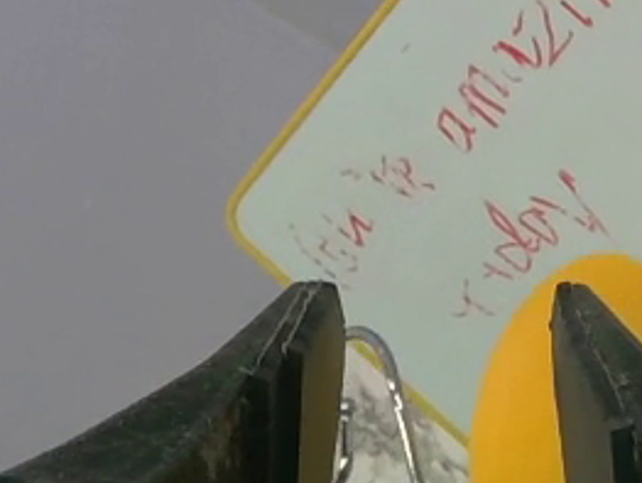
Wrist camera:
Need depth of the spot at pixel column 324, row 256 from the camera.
63.7 centimetres or so.
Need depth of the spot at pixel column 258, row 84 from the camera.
94.7 centimetres or so.
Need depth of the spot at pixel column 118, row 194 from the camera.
86.0 centimetres or so.
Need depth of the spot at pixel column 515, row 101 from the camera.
56.5 centimetres or so.
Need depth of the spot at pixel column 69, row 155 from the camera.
84.0 centimetres or so.
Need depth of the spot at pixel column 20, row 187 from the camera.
81.5 centimetres or so.
